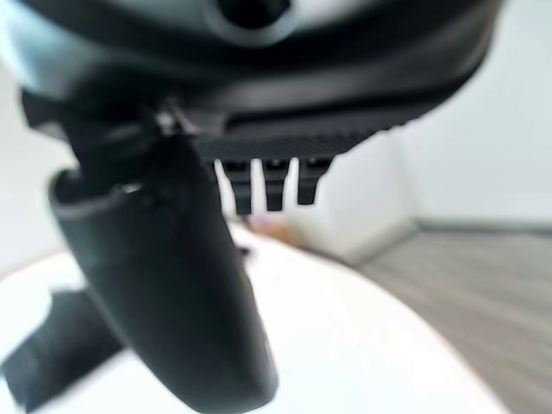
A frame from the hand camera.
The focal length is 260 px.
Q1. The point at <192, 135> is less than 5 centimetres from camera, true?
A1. no

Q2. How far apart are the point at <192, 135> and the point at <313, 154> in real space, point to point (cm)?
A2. 4.0 centimetres

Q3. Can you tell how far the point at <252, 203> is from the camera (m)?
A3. 0.151 metres

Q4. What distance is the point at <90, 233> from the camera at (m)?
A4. 0.063 metres

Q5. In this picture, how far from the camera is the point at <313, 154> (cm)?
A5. 8.7 centimetres

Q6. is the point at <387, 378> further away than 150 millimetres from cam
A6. yes

